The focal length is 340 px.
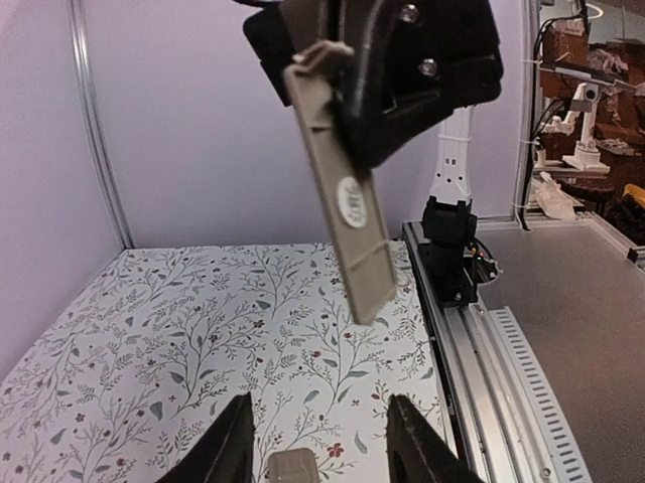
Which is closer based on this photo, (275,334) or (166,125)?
(275,334)

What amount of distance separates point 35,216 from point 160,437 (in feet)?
1.694

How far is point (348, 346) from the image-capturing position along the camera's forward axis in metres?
0.467

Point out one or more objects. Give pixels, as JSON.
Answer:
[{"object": "flat beige strip", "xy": [349, 201]}]

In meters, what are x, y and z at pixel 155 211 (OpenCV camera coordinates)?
(-0.422, -0.065, 0.819)

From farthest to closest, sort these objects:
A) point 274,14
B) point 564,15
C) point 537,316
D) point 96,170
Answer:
point 96,170 > point 564,15 > point 537,316 > point 274,14

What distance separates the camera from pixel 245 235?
0.822m

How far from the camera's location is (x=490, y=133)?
26.74 inches

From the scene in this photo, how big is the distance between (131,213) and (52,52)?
469 mm

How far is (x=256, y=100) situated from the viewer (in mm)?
674

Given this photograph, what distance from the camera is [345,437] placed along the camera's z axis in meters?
0.337

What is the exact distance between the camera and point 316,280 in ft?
2.046

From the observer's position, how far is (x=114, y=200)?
2.608 ft

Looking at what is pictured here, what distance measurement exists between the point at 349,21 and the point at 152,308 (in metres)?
0.618

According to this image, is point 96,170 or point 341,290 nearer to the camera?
point 341,290

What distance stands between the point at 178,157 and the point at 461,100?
2.465 feet

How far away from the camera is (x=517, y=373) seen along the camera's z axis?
373mm

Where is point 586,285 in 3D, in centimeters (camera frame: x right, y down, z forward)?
(49.5, 9.0, 50.3)
